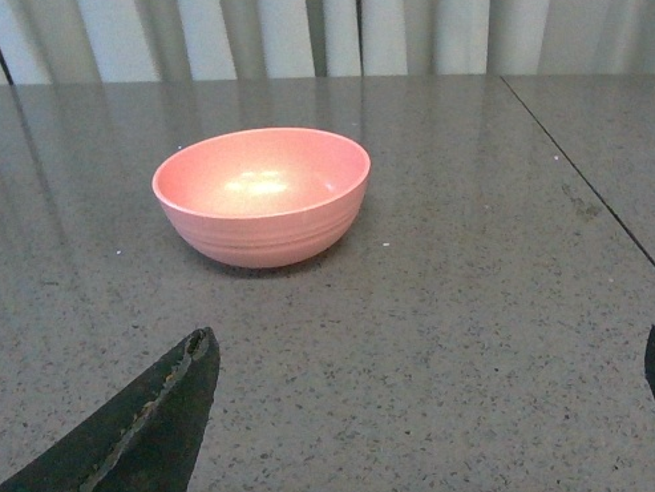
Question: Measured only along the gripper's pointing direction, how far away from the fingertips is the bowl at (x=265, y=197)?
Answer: 28.5 centimeters

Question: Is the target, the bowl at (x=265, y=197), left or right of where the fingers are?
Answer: left

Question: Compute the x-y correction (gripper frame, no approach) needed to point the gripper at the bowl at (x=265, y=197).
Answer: left: 9.2 centimeters, down: 11.9 centimeters

